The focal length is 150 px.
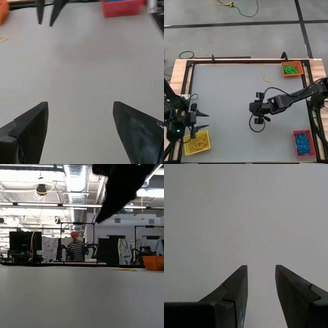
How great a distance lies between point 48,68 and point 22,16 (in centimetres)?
37.7

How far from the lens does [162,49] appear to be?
436mm

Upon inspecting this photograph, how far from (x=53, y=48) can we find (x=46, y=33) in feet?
0.30

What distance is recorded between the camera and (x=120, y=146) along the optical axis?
0.26 meters

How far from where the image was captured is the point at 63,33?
517 mm

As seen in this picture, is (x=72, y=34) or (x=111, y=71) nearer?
(x=111, y=71)

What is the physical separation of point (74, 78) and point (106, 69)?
88 mm

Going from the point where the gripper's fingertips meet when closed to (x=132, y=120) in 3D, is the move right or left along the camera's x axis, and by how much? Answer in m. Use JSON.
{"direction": "right", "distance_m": 0.028}

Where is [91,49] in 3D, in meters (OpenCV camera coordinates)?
(0.028, -0.096, 0.446)

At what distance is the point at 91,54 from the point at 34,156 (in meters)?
0.38

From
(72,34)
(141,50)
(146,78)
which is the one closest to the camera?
(146,78)

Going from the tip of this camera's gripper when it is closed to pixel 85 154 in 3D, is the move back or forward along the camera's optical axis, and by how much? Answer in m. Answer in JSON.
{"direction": "forward", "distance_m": 0.145}

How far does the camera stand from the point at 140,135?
0.08 m

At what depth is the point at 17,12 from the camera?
2.136 ft

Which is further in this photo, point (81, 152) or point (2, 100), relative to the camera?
point (2, 100)

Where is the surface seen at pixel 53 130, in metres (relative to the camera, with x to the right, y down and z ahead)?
(-0.057, 0.094, 0.283)

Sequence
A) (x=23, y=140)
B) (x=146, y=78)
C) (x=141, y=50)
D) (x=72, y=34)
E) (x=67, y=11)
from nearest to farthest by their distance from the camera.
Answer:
1. (x=23, y=140)
2. (x=146, y=78)
3. (x=141, y=50)
4. (x=72, y=34)
5. (x=67, y=11)

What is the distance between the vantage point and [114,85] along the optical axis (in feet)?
1.17

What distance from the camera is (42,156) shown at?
251 mm

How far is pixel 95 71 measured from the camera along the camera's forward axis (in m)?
0.39

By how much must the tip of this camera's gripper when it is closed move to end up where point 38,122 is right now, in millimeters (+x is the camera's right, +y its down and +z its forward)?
(-23, 2, -30)

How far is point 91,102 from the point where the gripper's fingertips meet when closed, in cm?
21.8

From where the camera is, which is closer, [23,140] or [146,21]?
[23,140]

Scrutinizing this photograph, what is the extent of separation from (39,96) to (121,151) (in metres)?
0.20

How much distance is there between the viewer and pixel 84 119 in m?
0.30

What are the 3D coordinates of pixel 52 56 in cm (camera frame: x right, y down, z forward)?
(-8.8, -7.5, 43.1)

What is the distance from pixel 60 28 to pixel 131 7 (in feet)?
0.86
